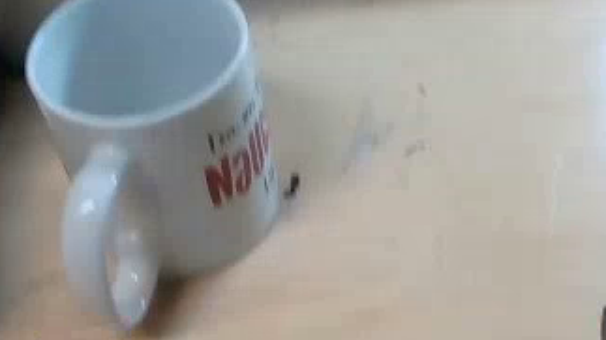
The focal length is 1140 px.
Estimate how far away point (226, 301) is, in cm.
45.4
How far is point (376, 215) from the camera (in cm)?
47.7
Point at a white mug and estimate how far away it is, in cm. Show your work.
Pixel: (143, 70)
Edge pixels: (64, 164), (266, 123)
Span in the image = sqrt((266 - 64)^2 + (164 - 123)^2) = 206 px
Physical span ≈ 7.7 cm
Depth = focal length * physical span / span in the image = 1140 * 7.7 / 206 = 42.6 cm
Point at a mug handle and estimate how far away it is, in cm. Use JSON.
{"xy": [96, 228], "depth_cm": 38.6}
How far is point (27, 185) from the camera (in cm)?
50.6
